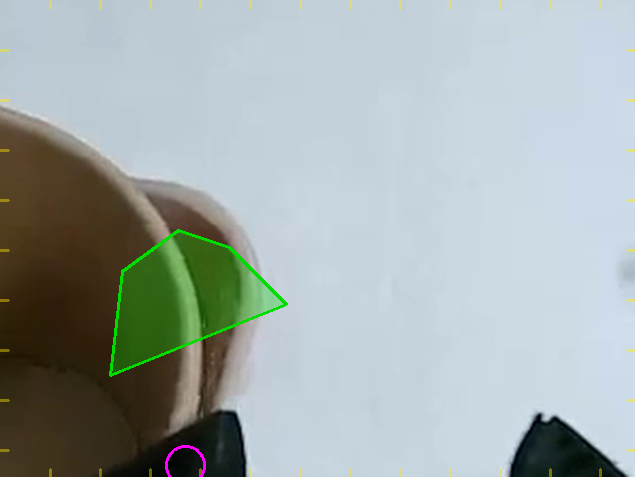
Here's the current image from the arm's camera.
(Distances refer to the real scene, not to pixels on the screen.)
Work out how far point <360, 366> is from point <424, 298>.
approx 32 mm
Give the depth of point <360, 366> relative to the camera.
Roughly 301 mm from the viewpoint.
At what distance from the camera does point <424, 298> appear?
The camera is 313 mm from point <424, 298>.
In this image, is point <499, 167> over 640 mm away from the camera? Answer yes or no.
no
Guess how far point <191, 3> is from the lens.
I'd estimate 343 mm.
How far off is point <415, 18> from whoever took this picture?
355 mm or so.
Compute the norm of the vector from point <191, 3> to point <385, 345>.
Close to 139 mm.
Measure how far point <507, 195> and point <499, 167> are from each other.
11 mm or so.
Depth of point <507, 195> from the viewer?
333 mm from the camera.
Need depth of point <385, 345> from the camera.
Its depth is about 305 mm.
